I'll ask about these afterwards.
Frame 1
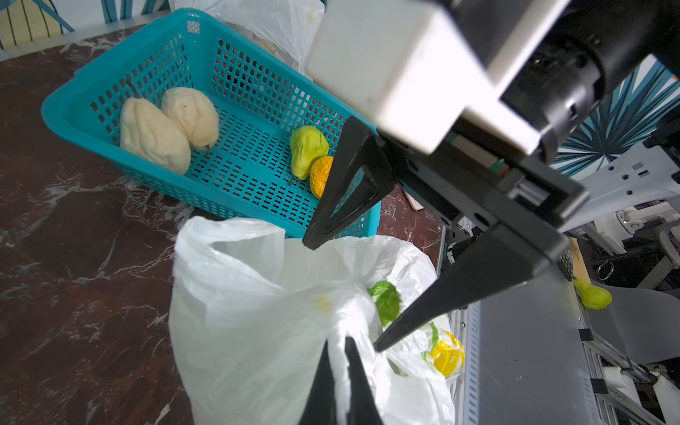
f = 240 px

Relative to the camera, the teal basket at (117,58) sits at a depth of ten inches.
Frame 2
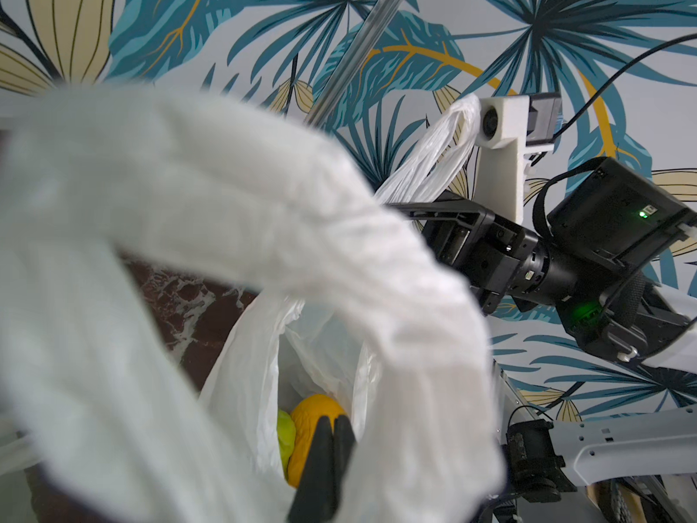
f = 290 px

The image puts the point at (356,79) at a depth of twenty-nine inches.
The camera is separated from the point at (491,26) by twenty-three inches.
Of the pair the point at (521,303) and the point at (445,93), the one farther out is the point at (445,93).
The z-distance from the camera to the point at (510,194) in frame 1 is four inches.
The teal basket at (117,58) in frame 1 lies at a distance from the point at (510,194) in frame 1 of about fifteen inches.
